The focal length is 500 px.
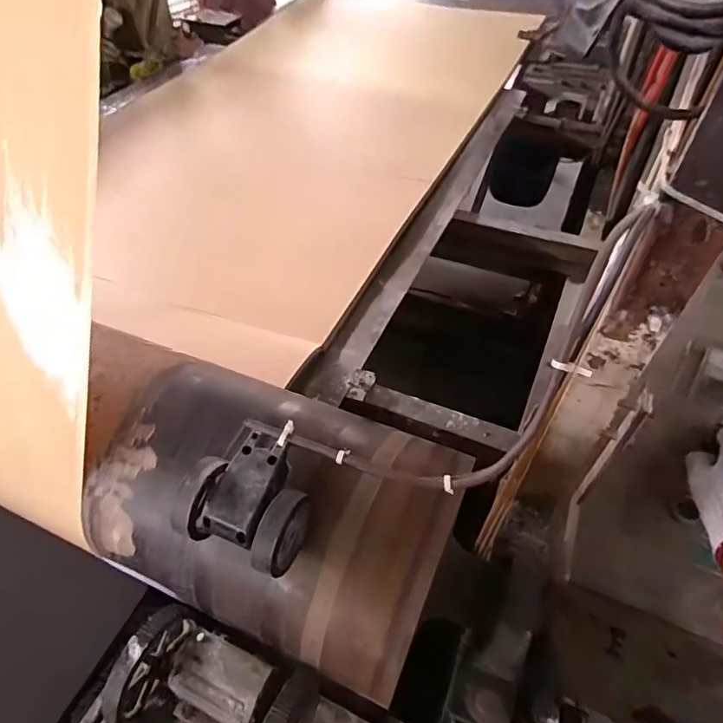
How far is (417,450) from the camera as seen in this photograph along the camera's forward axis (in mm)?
457

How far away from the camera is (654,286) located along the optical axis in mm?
344

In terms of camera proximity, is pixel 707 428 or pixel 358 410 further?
pixel 358 410

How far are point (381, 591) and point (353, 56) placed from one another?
213.4 cm

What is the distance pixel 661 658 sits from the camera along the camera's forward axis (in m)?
0.978

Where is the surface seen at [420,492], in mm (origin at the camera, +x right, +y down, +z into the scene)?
(48, 108, 402)

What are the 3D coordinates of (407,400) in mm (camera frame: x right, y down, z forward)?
(75, 67, 829)

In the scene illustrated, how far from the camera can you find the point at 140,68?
1.840 metres

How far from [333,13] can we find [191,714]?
246.5 centimetres

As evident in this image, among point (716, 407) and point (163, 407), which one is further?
point (716, 407)

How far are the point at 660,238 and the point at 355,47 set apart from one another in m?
2.100

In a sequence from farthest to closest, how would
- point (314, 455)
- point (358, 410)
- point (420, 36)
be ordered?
point (420, 36), point (358, 410), point (314, 455)

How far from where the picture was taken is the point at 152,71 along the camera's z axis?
187.5 centimetres

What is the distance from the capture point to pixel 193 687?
15.90 inches

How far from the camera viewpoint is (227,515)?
0.355 m

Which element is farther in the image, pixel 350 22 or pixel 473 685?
pixel 350 22

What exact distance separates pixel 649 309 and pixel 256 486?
30.7cm

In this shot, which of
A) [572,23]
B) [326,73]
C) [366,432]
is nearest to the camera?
[572,23]

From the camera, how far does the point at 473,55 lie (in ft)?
6.640

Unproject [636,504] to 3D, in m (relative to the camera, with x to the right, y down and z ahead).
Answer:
(0.316, 0.166, 0.569)

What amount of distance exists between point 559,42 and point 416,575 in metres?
0.332

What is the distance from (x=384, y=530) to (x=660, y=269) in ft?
0.872

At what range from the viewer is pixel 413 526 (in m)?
0.381
